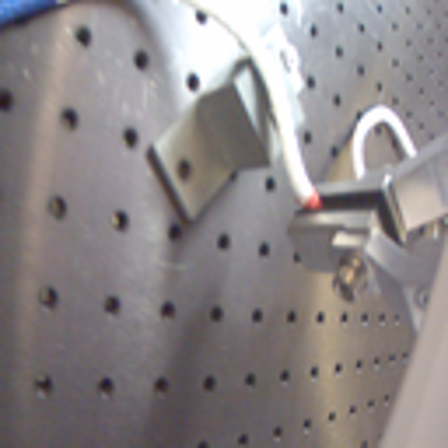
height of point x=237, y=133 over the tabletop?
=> 0.7 inches
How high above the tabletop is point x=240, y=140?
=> 0.7 inches
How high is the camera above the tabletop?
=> 5.4 inches
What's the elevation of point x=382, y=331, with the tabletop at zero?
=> 0.0 inches
